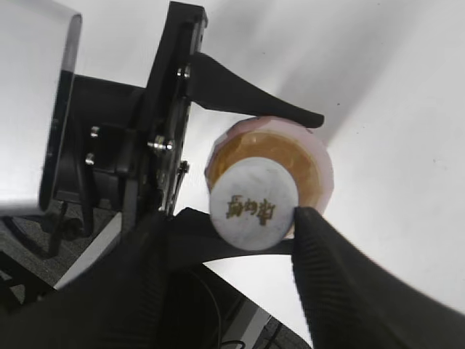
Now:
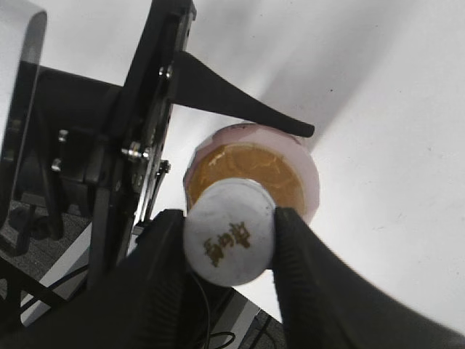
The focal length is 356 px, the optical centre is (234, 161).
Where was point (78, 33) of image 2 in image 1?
[96, 42]
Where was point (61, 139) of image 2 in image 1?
[93, 134]
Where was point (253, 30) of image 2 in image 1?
[263, 39]
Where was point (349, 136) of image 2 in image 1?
[357, 140]
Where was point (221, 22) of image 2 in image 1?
[233, 31]
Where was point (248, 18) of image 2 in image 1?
[259, 27]
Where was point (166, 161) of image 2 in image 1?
[186, 162]
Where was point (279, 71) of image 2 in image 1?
[288, 78]
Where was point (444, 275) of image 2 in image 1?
[452, 277]
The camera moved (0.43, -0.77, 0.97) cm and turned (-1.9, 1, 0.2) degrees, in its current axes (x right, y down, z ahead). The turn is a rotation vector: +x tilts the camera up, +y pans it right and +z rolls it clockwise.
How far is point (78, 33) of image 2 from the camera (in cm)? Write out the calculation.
Same point in image 1: (96, 42)
Lens distortion: small
Without the rotation = (96, 42) rotated by (1.9, -1, -0.2) degrees = (87, 28)
Disparity in x = 87 - 78 = 9 px, too small to triangulate
Depth by eye ≈ 34.2 cm
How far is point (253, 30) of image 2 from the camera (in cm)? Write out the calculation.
Same point in image 1: (263, 39)
Lens distortion: small
Without the rotation = (263, 39) rotated by (1.9, -1, -0.2) degrees = (257, 26)
Disparity in x = 257 - 253 = 4 px, too small to triangulate
Depth by eye ≈ 30.9 cm
